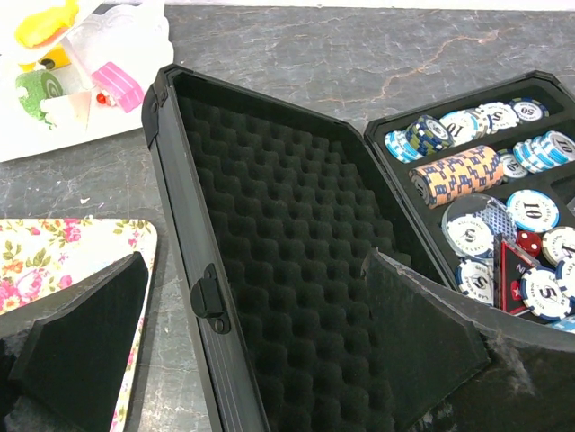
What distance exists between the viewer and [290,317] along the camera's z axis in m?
0.225

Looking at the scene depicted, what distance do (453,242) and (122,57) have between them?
1.572ft

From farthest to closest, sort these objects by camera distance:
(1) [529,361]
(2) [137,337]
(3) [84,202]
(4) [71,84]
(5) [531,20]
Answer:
(5) [531,20] > (4) [71,84] > (3) [84,202] > (2) [137,337] > (1) [529,361]

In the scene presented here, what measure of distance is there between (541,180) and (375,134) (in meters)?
0.149

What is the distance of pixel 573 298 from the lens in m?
0.304

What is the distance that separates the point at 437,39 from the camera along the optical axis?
0.523 meters

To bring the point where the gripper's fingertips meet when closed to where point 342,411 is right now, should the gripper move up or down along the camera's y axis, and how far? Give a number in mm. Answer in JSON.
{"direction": "down", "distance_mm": 88}

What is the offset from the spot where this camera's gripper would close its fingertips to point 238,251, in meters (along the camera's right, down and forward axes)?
(-0.016, 0.003, 0.076)

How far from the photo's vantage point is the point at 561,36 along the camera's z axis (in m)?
0.517

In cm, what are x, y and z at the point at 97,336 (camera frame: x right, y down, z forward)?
(-5.0, 3.2, 9.8)

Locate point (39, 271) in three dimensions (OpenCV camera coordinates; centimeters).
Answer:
(-25.6, 5.7, 38.0)

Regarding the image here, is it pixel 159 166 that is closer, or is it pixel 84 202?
pixel 159 166

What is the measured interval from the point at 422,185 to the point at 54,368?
1.063ft

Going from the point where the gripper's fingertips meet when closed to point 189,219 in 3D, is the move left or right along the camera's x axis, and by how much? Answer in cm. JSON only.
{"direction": "left", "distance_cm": 4.0}

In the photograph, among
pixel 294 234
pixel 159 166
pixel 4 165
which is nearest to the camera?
pixel 159 166

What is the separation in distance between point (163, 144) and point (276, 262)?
100 millimetres

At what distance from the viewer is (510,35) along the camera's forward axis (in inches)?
20.52

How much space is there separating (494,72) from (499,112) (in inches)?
4.75

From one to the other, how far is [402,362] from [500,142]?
1.091 feet

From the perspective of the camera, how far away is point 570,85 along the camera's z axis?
47.7 centimetres

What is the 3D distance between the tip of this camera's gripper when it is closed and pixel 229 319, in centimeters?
4.0

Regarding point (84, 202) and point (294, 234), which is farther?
point (84, 202)

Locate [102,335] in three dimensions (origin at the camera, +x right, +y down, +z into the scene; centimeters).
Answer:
(-5.0, 3.3, 10.2)

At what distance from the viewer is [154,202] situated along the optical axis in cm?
41.9

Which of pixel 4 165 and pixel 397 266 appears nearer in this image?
pixel 397 266

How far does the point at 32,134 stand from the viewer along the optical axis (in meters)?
0.450

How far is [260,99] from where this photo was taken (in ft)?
1.007
